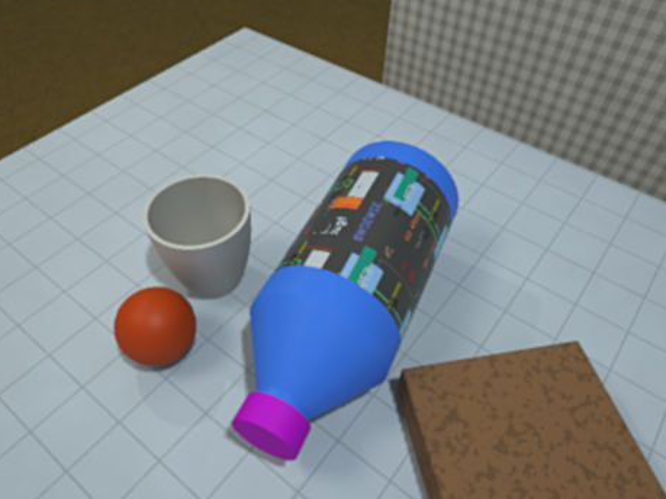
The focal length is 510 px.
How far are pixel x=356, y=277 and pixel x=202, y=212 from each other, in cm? 11.7 centimetres.
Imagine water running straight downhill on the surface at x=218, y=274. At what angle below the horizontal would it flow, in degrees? 80°.
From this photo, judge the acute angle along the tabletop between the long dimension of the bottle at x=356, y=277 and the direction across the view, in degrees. 66°.
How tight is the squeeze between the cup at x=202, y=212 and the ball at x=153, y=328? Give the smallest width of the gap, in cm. 0.8 centimetres.
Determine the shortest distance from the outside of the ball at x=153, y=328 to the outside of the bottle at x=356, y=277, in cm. 3.1 centimetres.
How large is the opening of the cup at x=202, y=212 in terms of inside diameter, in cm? 4.9 centimetres.
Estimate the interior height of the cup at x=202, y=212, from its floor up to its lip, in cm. 5.3 centimetres.
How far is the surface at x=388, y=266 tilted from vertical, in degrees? 57°.
